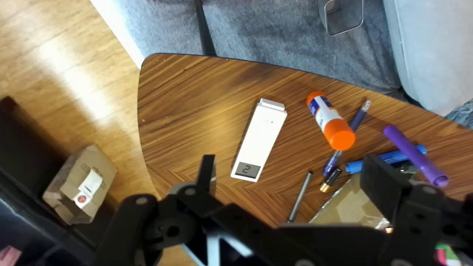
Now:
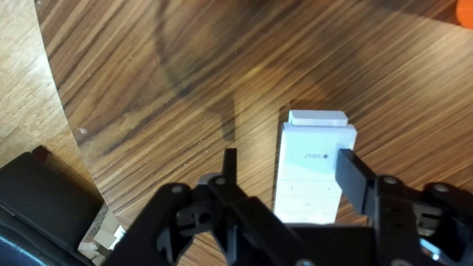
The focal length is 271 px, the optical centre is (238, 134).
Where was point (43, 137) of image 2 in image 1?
[12, 88]
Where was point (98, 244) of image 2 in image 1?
[62, 194]
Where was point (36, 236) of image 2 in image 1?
[4, 181]
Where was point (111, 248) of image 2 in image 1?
[75, 200]
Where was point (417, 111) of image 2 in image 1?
[295, 133]
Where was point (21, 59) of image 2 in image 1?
[0, 11]
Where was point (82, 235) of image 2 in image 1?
[46, 185]
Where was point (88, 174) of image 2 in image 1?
[54, 130]
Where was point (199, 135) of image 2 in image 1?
[200, 129]
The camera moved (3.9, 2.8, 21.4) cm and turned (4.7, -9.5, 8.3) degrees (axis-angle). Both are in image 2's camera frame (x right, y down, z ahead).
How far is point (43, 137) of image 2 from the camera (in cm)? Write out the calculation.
Match in image 1: (12, 88)
Lens distortion: small
Without the rotation = (12, 88) rotated by (-4.7, 9.5, -8.3) degrees = (78, 141)
Shift in x = 78 - 43 = 35 px
Pixels from centre = 78 - 238 = -160 px
Depth = (focal length · move right - pixels from centre · move ahead) / shift = (271 · 3.9 - (-160) · 21.4) / 35 = (1056.9 - (-3424)) / 35 = 4480.9 / 35 = 128.0 cm
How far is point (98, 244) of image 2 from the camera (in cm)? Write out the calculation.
Match in image 1: (62, 194)
Lens distortion: small
Without the rotation = (62, 194) rotated by (-4.7, 9.5, -8.3) degrees = (128, 232)
Shift in x = 128 - 98 = 30 px
Pixels from centre = 128 - 238 = -110 px
Depth = (focal length · move right - pixels from centre · move ahead) / shift = (271 · 3.9 - (-110) · 21.4) / 30 = (1056.9 - (-2354)) / 30 = 3410.9 / 30 = 113.7 cm
